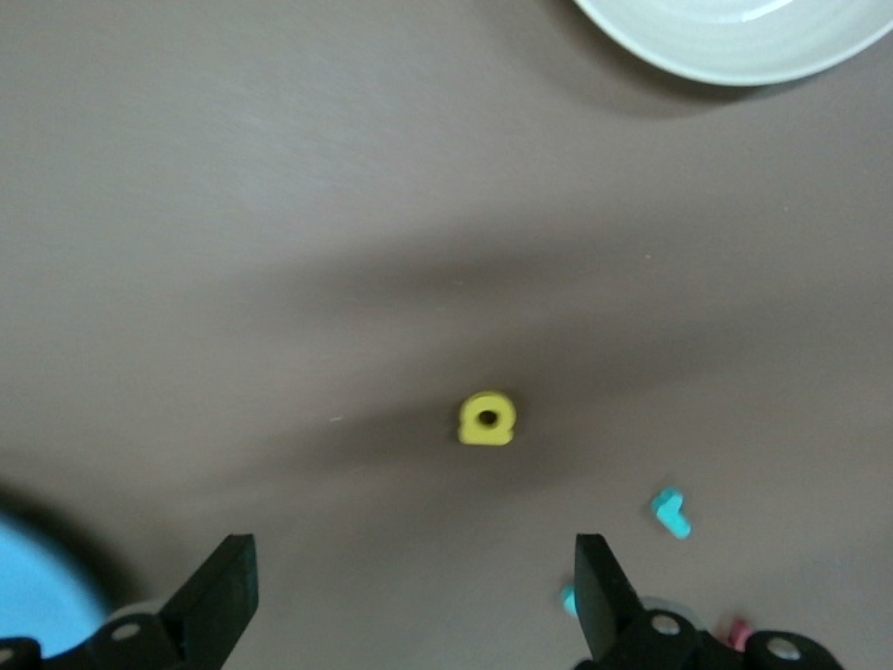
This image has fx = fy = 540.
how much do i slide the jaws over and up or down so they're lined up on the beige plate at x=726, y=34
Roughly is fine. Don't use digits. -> Right five inches, up seven inches
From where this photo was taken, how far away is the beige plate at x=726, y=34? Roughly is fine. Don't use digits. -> Nine inches
